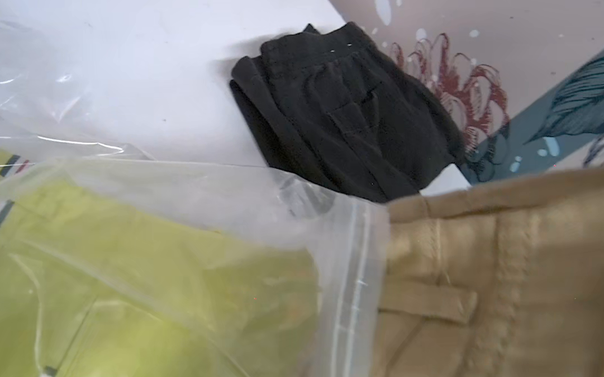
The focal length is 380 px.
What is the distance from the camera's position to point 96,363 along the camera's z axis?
0.224 meters

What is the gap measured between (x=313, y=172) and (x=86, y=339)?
0.269 metres

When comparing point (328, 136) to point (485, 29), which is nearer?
point (328, 136)

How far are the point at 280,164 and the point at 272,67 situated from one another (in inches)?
4.30

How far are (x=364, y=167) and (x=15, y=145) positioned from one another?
353 mm

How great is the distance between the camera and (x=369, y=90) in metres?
0.525

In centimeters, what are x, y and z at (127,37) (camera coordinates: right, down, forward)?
(-21.1, -16.9, 43.9)

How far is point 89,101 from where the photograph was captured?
36.9 centimetres

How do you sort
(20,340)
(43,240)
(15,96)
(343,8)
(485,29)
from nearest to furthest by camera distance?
(20,340) → (43,240) → (15,96) → (485,29) → (343,8)

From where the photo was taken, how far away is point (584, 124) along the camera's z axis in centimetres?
55.5

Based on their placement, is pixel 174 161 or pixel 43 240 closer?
pixel 43 240

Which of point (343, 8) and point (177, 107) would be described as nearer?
point (177, 107)

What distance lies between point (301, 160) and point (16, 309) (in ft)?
0.964

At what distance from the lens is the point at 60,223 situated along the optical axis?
25.4 centimetres

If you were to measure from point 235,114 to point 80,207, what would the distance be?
0.761 ft

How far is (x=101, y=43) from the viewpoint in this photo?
41.4 centimetres

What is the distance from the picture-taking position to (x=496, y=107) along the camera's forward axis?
62.1 cm

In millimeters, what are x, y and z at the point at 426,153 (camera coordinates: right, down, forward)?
(157, -41, 516)

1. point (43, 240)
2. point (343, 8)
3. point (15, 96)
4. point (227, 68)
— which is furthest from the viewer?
point (343, 8)

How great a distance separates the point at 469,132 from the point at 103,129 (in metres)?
0.557

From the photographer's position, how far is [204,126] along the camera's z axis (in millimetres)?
426

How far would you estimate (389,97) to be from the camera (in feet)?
1.733

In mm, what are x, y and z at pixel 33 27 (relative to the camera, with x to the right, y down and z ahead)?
(-289, -162, 381)
